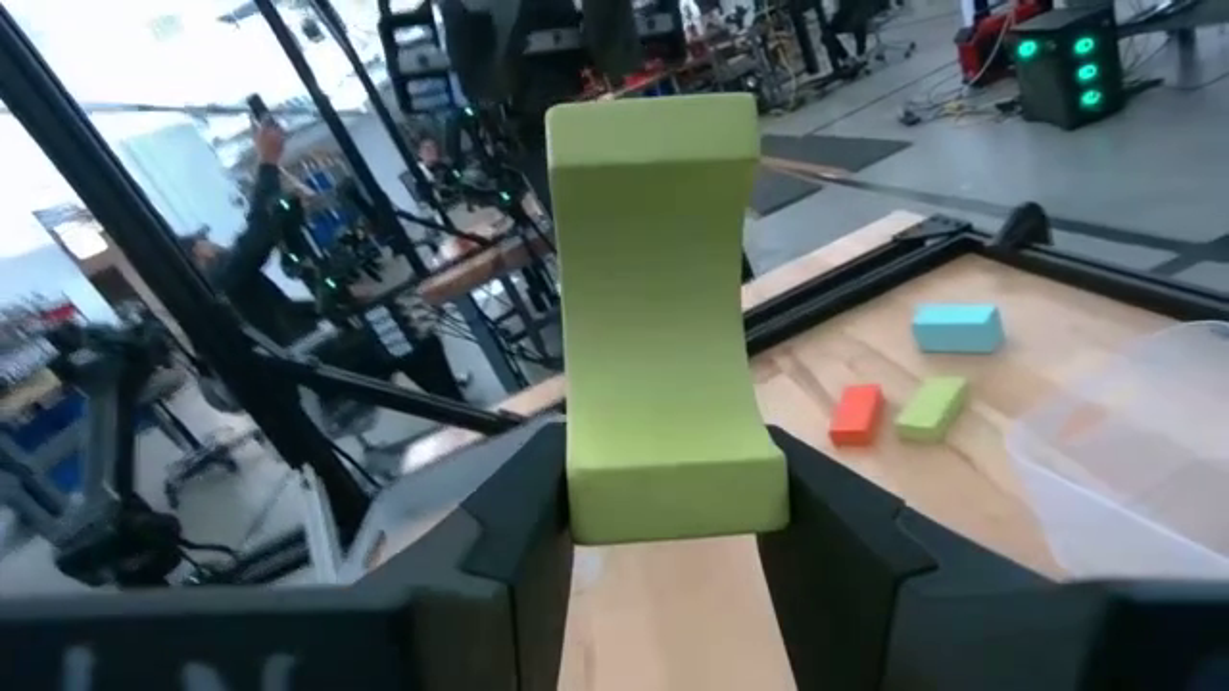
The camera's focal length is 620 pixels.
In image pixel coordinates, with x growing rightward, does the teal block at x=953, y=327 have a larger x value than the green block at x=676, y=461? Format: JSON
Answer: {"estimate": "yes"}
Suppose a camera move to centre the teal block at x=953, y=327 is too small. Which side of centre will the teal block at x=953, y=327 still be on, left or right? Format: JSON
Answer: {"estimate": "right"}
